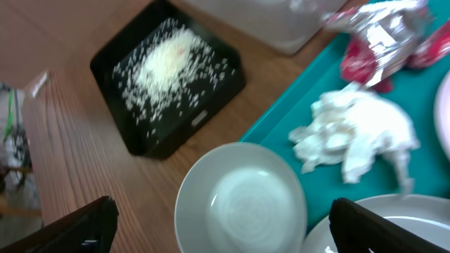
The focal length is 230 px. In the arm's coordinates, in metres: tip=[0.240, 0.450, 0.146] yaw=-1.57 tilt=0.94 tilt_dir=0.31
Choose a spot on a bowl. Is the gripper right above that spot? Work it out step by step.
Bowl: at (241, 206)
Where the gripper would land: (280, 223)
Offset right in the picture ≈ -0.038 m
Offset up in the picture ≈ 0.017 m
Picture right, in the arm's axes = (cos(yaw), sin(yaw)) = (cos(-1.57), sin(-1.57)) = (0.001, -1.000)
Picture up, in the arm's axes = (-sin(yaw), cos(yaw)) = (1.000, 0.001)
Move = offset right × picture right + offset up × picture up = -0.038 × (0.001, -1.000) + 0.017 × (1.000, 0.001) = (0.017, 0.038) m
Target = tip + move = (0.240, 0.450) + (0.017, 0.038) = (0.257, 0.488) m
Length of the move = √(0.017² + 0.038²) = 0.042 m
Lined up (within 0.02 m)? 0.042 ≥ 0.02, so no
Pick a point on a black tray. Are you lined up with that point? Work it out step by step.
Black tray: at (176, 127)
Where the gripper would land: (280, 223)
Offset right in the picture ≈ -0.107 m
Offset up in the picture ≈ 0.104 m
Picture right, in the arm's axes = (cos(yaw), sin(yaw)) = (cos(-1.57), sin(-1.57)) = (0.001, -1.000)
Picture up, in the arm's axes = (-sin(yaw), cos(yaw)) = (1.000, 0.001)
Move = offset right × picture right + offset up × picture up = -0.107 × (0.001, -1.000) + 0.104 × (1.000, 0.001) = (0.104, 0.107) m
Target = tip + move = (0.240, 0.450) + (0.104, 0.107) = (0.344, 0.557) m
Length of the move = √(0.104² + 0.107²) = 0.149 m
Lined up (within 0.02 m)? 0.149 ≥ 0.02, so no
